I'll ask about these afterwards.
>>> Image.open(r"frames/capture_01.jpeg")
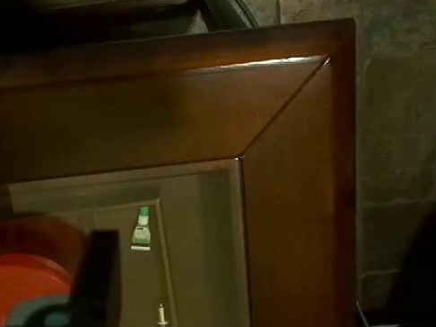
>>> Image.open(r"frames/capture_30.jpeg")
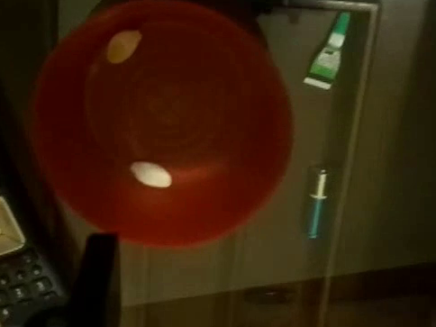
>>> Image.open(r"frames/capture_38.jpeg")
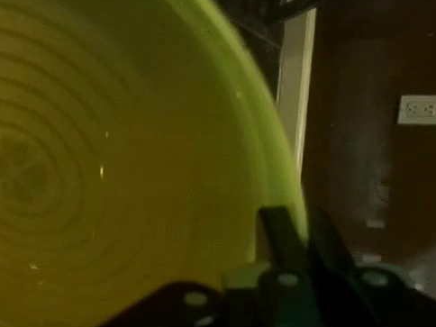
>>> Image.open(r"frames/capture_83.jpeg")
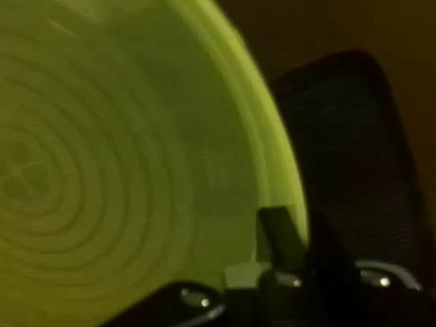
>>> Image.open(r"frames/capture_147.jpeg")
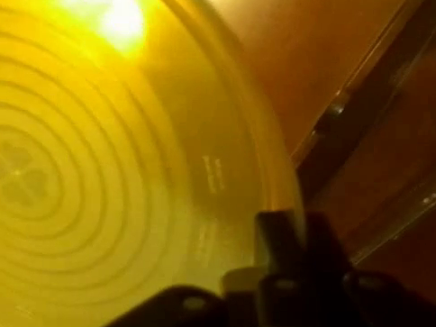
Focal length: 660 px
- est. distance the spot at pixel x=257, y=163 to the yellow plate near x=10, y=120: 80mm
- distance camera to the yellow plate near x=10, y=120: 198mm
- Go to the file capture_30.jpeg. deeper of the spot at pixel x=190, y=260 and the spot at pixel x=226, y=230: The spot at pixel x=190, y=260
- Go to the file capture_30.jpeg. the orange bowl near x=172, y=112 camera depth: 337mm
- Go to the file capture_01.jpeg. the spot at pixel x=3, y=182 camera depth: 473mm
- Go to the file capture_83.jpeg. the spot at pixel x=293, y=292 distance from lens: 125mm
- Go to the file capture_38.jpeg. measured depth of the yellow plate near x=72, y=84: 189mm
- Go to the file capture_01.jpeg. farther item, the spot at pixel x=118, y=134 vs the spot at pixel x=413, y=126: The spot at pixel x=413, y=126
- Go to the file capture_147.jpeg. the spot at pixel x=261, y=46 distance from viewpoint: 276mm
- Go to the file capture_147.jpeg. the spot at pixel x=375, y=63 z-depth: 253mm
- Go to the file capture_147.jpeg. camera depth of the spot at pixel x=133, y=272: 210mm
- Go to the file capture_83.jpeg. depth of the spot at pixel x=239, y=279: 144mm
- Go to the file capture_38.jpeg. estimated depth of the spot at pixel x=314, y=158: 1687mm
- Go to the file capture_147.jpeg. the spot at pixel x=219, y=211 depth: 184mm
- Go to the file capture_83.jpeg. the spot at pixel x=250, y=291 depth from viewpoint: 133mm
